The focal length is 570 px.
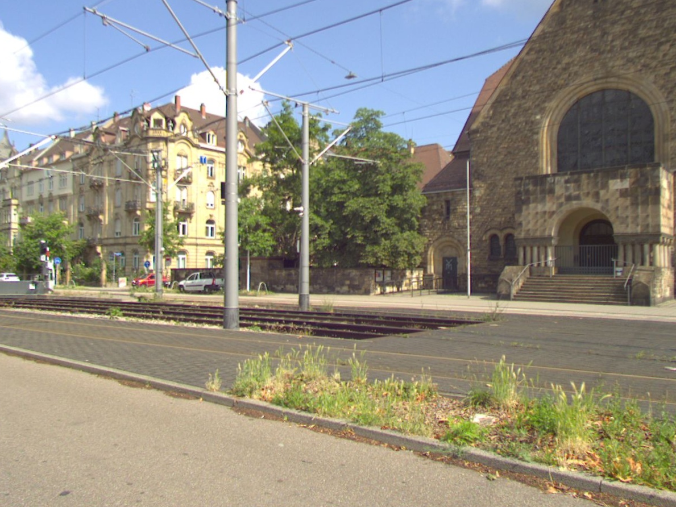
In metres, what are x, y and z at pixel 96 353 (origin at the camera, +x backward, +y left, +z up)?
(-8.85, 3.85, -1.54)

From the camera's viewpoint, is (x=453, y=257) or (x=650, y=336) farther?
(x=453, y=257)

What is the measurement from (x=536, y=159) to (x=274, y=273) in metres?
19.2

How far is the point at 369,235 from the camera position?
116 feet

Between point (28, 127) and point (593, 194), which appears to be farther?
point (593, 194)

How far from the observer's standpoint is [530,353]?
8.92 meters

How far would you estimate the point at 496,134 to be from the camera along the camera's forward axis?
3783 cm

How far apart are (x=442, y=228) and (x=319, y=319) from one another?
24.8 metres

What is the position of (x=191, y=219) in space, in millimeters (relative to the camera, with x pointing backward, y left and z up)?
(-65349, 17032, 3826)

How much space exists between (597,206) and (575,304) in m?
5.67

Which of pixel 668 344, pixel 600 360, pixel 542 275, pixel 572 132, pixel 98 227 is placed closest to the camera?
pixel 600 360

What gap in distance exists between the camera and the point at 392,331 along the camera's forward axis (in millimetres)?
13385

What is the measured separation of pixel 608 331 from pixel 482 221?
25.9 m

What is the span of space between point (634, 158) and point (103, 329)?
103ft

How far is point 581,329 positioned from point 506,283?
18.0m

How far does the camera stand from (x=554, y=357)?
861cm

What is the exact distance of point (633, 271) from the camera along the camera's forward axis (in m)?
29.4

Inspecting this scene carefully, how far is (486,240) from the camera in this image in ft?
125

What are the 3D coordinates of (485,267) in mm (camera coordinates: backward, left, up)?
(-38081, -9758, -943)

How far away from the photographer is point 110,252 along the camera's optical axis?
67.0 meters

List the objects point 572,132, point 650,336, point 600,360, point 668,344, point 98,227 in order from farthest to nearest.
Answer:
point 98,227 > point 572,132 > point 650,336 > point 668,344 > point 600,360

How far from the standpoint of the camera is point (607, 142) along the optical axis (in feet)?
113

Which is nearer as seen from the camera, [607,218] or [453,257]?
[607,218]
